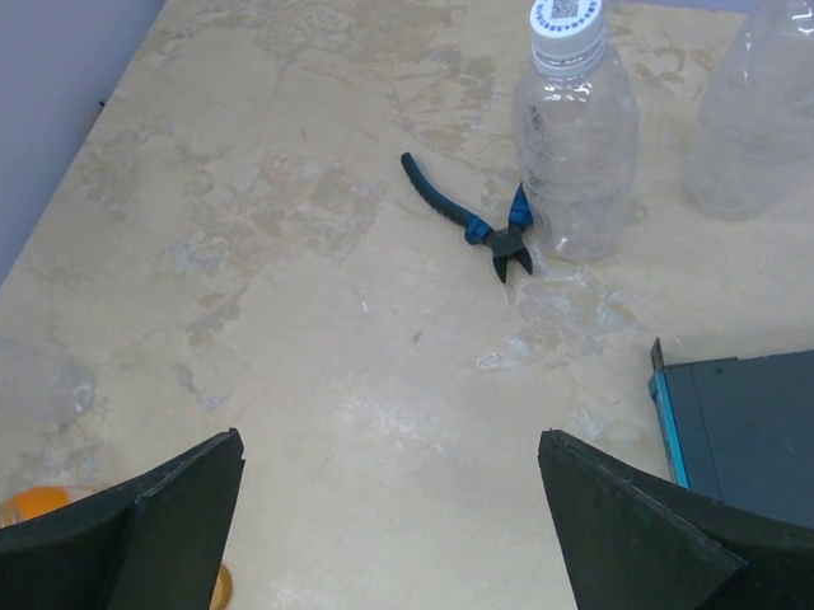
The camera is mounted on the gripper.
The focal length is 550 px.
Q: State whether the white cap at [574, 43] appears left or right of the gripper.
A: right
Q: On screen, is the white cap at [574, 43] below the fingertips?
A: no
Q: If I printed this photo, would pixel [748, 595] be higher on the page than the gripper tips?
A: no
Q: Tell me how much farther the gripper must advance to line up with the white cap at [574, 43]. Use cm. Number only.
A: 15.6
